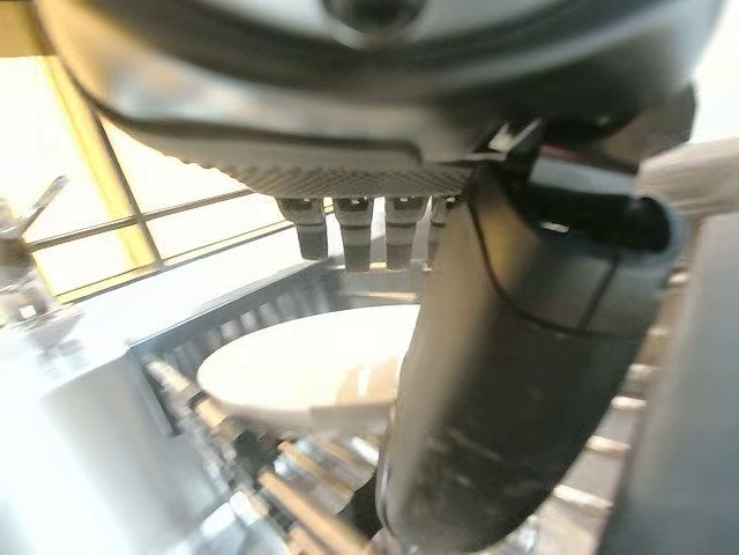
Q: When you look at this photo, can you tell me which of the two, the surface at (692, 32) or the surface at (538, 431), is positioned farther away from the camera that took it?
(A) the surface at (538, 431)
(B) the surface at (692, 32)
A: A
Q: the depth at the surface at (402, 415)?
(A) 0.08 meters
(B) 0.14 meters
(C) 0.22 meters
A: A
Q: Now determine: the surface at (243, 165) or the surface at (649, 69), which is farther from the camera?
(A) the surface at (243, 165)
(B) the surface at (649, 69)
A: A
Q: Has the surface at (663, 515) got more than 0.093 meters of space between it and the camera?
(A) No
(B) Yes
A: A
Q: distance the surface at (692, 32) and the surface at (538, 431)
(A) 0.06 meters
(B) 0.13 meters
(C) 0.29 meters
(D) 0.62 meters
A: A
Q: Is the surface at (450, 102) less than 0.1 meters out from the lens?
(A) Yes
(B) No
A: A
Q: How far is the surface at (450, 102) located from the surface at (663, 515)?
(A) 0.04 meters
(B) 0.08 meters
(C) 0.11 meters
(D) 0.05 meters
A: B
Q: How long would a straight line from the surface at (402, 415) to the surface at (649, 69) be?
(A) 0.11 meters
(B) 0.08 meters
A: B
